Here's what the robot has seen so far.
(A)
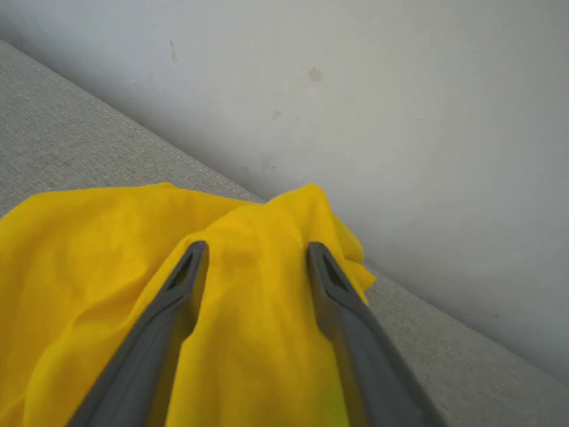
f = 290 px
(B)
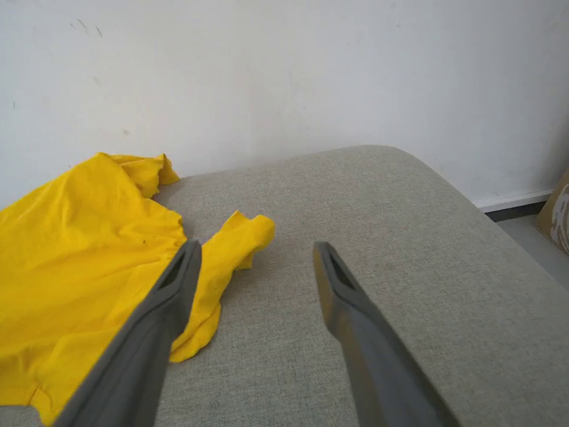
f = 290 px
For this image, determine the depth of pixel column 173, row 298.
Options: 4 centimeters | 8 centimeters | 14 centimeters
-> 8 centimeters
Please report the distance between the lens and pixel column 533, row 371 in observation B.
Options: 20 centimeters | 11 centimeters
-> 20 centimeters
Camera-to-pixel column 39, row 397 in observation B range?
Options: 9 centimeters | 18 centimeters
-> 18 centimeters
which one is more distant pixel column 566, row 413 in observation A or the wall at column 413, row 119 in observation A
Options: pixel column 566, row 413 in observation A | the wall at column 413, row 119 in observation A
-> pixel column 566, row 413 in observation A
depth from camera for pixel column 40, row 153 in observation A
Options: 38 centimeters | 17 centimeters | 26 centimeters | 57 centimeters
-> 17 centimeters
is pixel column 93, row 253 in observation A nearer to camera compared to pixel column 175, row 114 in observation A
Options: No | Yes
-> Yes
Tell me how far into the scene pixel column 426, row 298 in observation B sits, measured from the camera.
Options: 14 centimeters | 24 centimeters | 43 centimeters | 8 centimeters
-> 24 centimeters
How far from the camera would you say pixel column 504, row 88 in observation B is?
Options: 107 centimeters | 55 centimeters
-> 55 centimeters
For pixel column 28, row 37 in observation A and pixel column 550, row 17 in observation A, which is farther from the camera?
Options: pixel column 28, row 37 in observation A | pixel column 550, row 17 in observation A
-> pixel column 28, row 37 in observation A
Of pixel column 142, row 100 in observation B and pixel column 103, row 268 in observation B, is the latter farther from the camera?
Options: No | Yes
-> No
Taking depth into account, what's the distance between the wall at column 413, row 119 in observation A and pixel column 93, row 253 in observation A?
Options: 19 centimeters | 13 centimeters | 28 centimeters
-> 19 centimeters
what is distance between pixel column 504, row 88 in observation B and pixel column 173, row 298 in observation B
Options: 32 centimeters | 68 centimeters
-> 68 centimeters
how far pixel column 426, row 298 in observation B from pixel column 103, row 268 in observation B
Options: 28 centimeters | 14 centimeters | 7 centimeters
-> 28 centimeters
